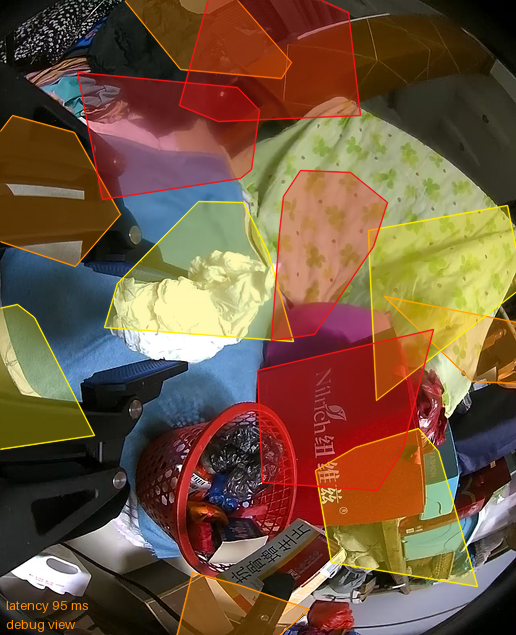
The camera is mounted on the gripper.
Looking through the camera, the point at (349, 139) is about 882 millimetres away.
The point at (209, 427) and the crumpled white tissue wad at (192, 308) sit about 157 millimetres from each other.
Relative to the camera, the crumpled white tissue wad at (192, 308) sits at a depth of 105 millimetres.
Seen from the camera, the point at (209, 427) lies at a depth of 215 millimetres.
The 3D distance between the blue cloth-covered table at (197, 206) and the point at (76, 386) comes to 612 millimetres.
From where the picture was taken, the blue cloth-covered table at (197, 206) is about 680 millimetres away.
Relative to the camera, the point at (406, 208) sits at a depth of 882 millimetres.
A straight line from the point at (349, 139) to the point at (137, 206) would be 1075 millimetres long.
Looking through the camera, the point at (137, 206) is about 468 millimetres away.
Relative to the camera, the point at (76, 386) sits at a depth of 248 millimetres.
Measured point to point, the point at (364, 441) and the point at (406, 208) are 1083 millimetres apart.
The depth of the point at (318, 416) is 384 millimetres.
